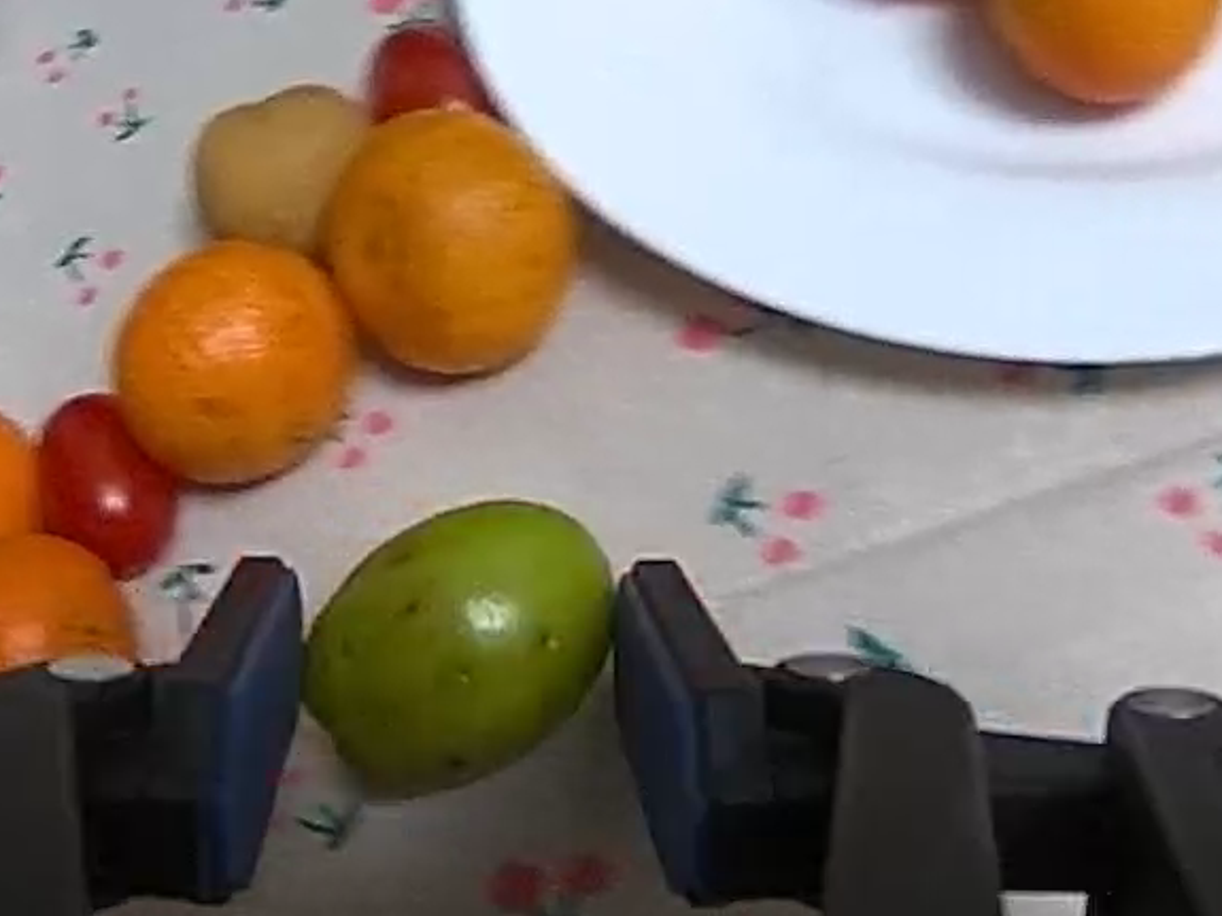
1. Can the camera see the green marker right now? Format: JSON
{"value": false}
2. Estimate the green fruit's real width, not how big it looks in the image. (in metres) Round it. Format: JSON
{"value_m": 0.03}
